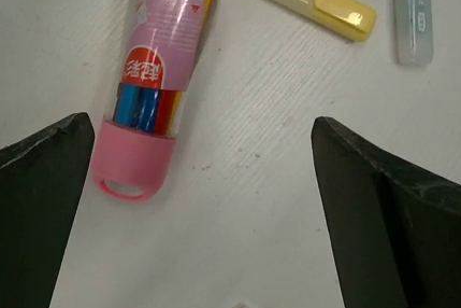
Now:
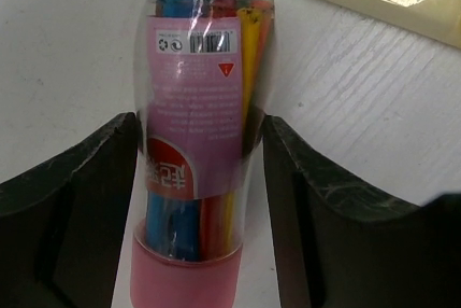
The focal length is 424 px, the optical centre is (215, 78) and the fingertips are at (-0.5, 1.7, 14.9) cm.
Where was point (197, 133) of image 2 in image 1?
[171, 44]
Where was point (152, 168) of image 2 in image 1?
[134, 67]
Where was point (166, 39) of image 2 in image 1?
out of view
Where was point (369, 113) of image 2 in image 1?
[261, 59]
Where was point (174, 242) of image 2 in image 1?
[141, 117]
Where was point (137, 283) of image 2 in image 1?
[102, 149]
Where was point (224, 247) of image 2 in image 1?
[168, 129]
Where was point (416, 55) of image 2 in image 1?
[289, 24]
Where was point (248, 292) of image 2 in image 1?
[174, 180]
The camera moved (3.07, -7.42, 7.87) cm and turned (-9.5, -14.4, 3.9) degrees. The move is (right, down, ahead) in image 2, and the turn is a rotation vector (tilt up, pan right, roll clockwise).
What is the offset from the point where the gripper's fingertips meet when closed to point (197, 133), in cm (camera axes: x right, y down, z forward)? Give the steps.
In image 1: (171, 44)
Lens distortion: small
Without the rotation = (171, 44) rotated by (9.5, 14.4, -3.9) degrees = (274, -30)
Shift in y = -30 - 133 = -163 px
Pixels from centre = -30 - 78 = -108 px
Depth = (focal length * move down - pixels from centre * move ahead) / shift = (424 * (-7.42) - (-108) * 7.87) / (-163) = (-3146.08 - (-849.96)) / (-163) = -2296.12 / (-163) = 14.1 cm
Right of the camera = (x - centre x) * depth / focal length = (197 - 215) * 14.1 / 424 = -0.6 cm
Down from the camera = (y - centre y) * depth / focal length = (133 - 78) * 14.1 / 424 = 1.8 cm
From the fingertips = (right, down, depth) - fingertips = (-0.6, 1.8, 14.1) - (-0.5, 1.7, 14.9) = (-0.1, 0.1, -0.8) cm
Between the fingers? yes
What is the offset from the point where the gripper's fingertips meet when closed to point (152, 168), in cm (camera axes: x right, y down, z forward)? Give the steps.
In image 1: (134, 67)
Lens distortion: small
Without the rotation = (134, 67) rotated by (9.5, 14.4, -3.9) degrees = (238, -2)
Shift in y = -2 - 168 = -170 px
Pixels from centre = -2 - 78 = -80 px
Depth = (focal length * move down - pixels from centre * move ahead) / shift = (424 * (-7.42) - (-80) * 7.87) / (-170) = (-3146.08 - (-629.6)) / (-170) = -2516.48 / (-170) = 14.8 cm
Right of the camera = (x - centre x) * depth / focal length = (152 - 215) * 14.8 / 424 = -2.2 cm
Down from the camera = (y - centre y) * depth / focal length = (168 - 78) * 14.8 / 424 = 3.1 cm
From the fingertips = (right, down, depth) - fingertips = (-2.2, 3.1, 14.8) - (-0.5, 1.7, 14.9) = (-1.7, 1.4, -0.1) cm
Between the fingers? yes
